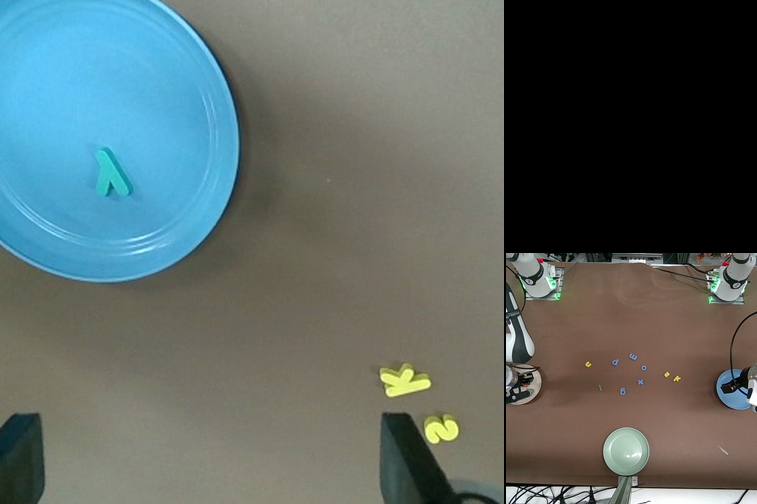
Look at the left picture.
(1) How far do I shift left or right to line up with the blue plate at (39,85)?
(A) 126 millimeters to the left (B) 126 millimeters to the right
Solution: A
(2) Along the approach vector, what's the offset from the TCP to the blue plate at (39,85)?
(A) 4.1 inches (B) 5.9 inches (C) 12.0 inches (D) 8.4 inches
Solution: D
